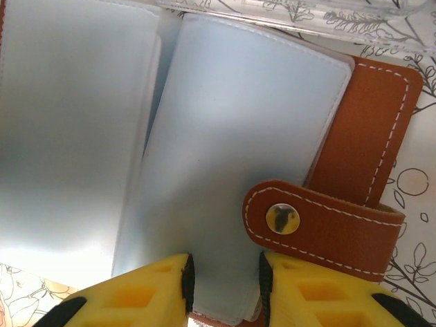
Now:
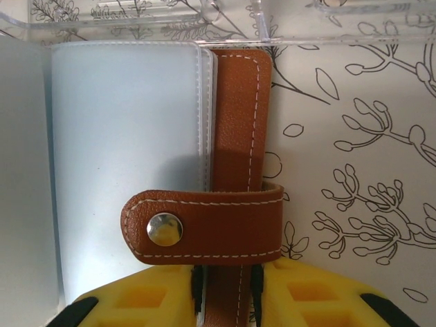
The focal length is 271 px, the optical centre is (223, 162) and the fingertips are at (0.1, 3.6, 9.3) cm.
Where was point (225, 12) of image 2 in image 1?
[406, 13]
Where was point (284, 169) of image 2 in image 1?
[429, 190]
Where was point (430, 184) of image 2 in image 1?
out of view
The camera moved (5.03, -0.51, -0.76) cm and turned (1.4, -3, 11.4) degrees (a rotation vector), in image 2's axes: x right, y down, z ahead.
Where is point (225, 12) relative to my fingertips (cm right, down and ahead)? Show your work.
Same point in image 1: (406, 13)
Lens distortion: small
Without the rotation = (406, 13) rotated by (-1.4, 3, -11.4) degrees = (391, -19)
Parallax in x = 391 - 225 = 166 px
Pixels from centre = 391 - 223 = 168 px
Depth = (focal length * move right - pixels from centre * move ahead) / parallax = (271 * 5.03 - 168 * (-0.76)) / 166 = (1363.13 - (-127.68)) / 166 = 1490.81 / 166 = 9.0 cm
Right of the camera = (x - centre x) * depth / focal length = (225 - 223) * 9.0 / 271 = 0.1 cm
Down from the camera = (y - centre y) * depth / focal length = (12 - 162) * 9.0 / 271 = -5.0 cm
From the fingertips = (right, down, depth) - fingertips = (0.1, -5.0, 9.0) - (0.1, 3.6, 9.3) = (0.0, -8.6, -0.3) cm
Between the fingers? no
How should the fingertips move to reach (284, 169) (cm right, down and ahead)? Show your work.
Same point in image 1: (429, 190)
Lens distortion: small
Without the rotation = (429, 190) rotated by (-1.4, 3, -11.4) degrees = (455, 153)
Parallax in x = 455 - 284 = 171 px
Pixels from centre = 455 - 223 = 232 px
Depth = (focal length * move right - pixels from centre * move ahead) / parallax = (271 * 5.03 - 232 * (-0.76)) / 171 = (1363.13 - (-176.32)) / 171 = 1539.45 / 171 = 9.0 cm
Right of the camera = (x - centre x) * depth / focal length = (284 - 223) * 9.0 / 271 = 2.0 cm
Down from the camera = (y - centre y) * depth / focal length = (169 - 162) * 9.0 / 271 = 0.2 cm
From the fingertips = (right, down, depth) - fingertips = (2.0, 0.2, 9.0) - (0.1, 3.6, 9.3) = (1.9, -3.4, -0.3) cm
Between the fingers? no
